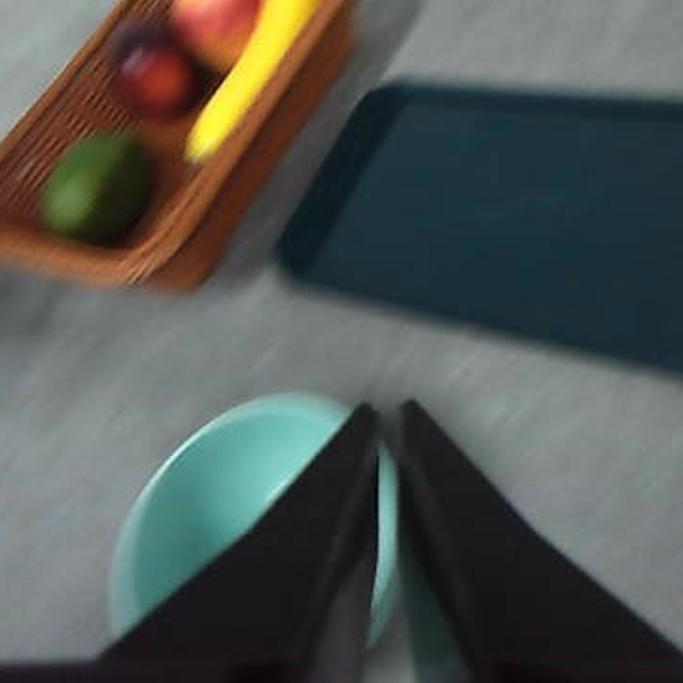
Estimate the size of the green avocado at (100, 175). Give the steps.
Physical size ~ 7.2 cm
Opposite edges: (86, 241), (110, 132)
Size in pixels = sqrt((110 - 86)**2 + (241 - 132)**2) = 112 px
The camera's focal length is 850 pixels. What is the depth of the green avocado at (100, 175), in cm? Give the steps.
Distance = focal length * physical size / size in pixels = 850 * 7.2 / 112 = 54.6 cm
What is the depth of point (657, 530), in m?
0.34
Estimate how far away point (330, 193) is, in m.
0.52
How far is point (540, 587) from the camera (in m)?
0.07
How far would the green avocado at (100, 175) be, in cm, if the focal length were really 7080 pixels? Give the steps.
Distance = focal length * physical size / size in pixels = 7080 * 7.2 / 112 = 455.1 cm
